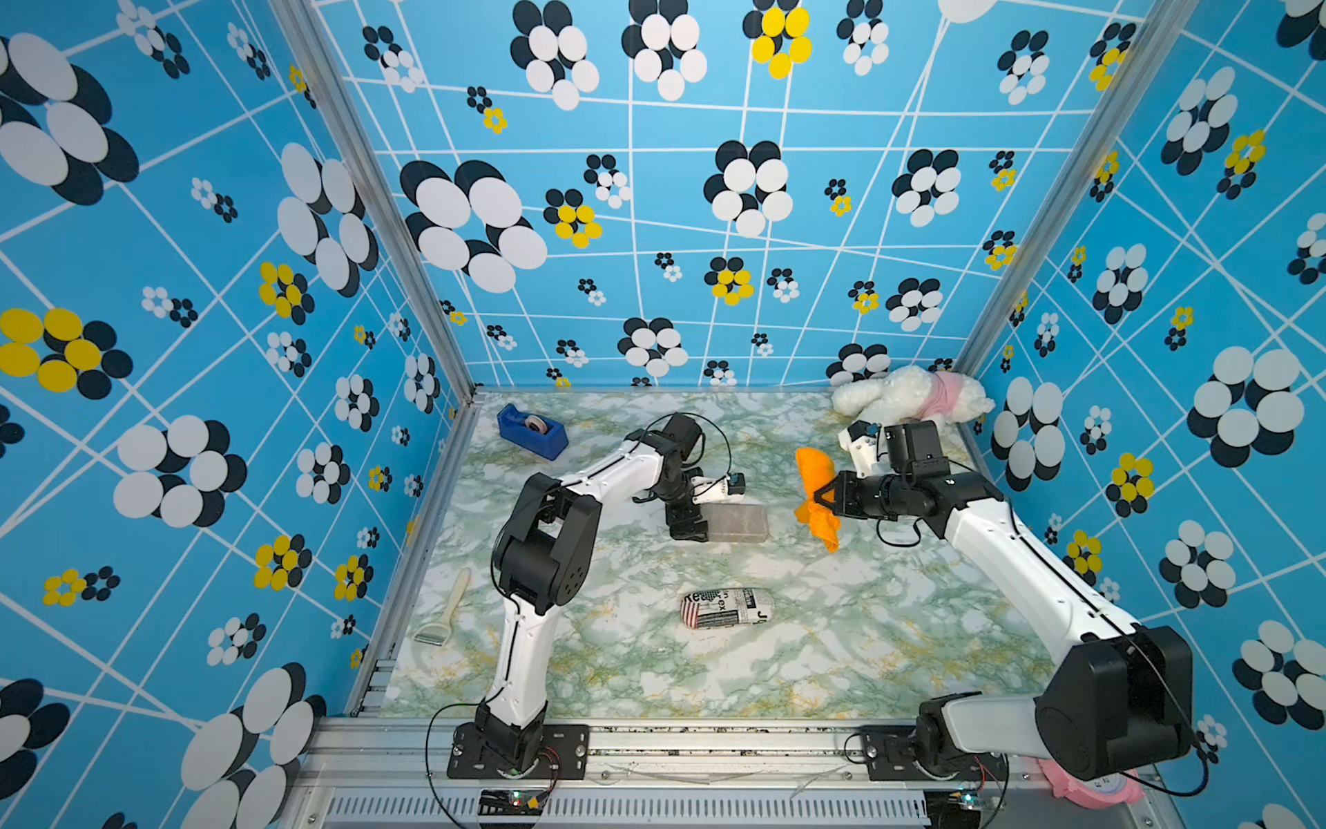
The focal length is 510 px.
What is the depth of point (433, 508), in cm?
105.9
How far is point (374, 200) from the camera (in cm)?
87.9
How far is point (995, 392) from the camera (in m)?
1.083
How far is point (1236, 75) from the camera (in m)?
0.631
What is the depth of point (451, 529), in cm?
99.6
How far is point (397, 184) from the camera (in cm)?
88.8
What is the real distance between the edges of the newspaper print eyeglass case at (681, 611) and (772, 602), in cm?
15.5
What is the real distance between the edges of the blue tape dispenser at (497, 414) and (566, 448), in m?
0.166
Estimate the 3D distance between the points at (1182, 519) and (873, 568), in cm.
43.2
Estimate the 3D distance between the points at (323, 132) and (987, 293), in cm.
123.1
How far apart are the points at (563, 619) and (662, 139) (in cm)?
83.0
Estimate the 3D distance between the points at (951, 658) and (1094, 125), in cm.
87.9
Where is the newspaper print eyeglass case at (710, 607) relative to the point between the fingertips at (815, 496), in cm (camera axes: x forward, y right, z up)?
2.1, -17.2, -19.1
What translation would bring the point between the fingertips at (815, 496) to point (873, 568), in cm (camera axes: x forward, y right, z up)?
10.3, 13.5, -14.7
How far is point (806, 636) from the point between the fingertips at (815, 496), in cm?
24.2
